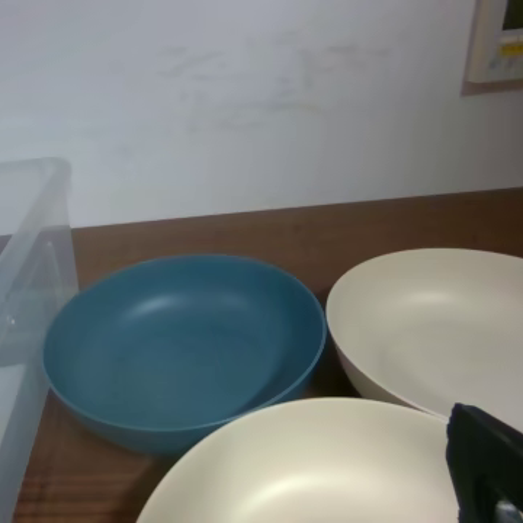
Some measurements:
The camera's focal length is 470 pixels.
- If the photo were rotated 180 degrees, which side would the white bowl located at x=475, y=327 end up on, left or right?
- Left
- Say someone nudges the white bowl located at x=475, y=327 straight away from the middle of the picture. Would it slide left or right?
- Right
